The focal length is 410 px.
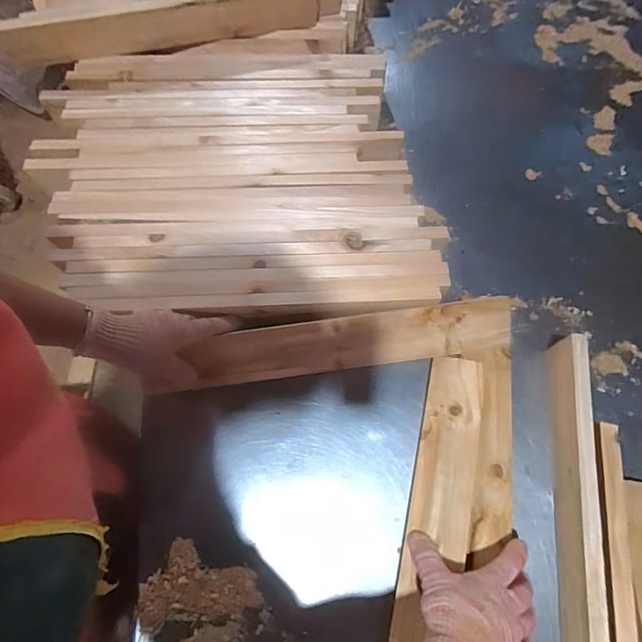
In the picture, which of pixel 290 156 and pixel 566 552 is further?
pixel 290 156

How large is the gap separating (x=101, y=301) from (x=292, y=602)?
1.444 feet

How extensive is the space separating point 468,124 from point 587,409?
518 mm

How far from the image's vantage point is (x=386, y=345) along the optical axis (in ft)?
1.769

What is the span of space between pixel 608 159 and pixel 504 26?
1.190 feet

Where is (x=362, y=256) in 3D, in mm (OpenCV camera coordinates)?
(56, -88, 564)

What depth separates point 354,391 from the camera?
1.870 ft

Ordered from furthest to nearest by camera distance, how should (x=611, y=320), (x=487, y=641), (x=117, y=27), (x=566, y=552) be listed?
(x=117, y=27)
(x=611, y=320)
(x=566, y=552)
(x=487, y=641)

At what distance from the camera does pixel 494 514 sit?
1.623 feet

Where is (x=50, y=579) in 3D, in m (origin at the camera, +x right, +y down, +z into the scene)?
(-0.143, 0.137, 0.218)

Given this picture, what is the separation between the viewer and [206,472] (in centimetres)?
53.1

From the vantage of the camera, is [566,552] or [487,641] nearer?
[487,641]

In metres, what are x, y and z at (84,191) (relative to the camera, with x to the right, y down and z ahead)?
(-0.353, -0.193, 0.615)

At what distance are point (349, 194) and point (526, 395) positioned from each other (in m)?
0.375

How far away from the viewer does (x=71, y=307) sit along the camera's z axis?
0.459 meters

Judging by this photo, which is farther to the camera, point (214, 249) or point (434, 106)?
point (434, 106)

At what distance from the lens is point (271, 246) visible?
0.569m

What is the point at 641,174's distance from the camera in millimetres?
694

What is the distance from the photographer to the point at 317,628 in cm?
47.3

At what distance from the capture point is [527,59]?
0.790m

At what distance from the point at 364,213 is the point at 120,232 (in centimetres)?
34.6

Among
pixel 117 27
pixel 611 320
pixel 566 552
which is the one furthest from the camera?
pixel 117 27

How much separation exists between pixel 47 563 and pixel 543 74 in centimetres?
99.3
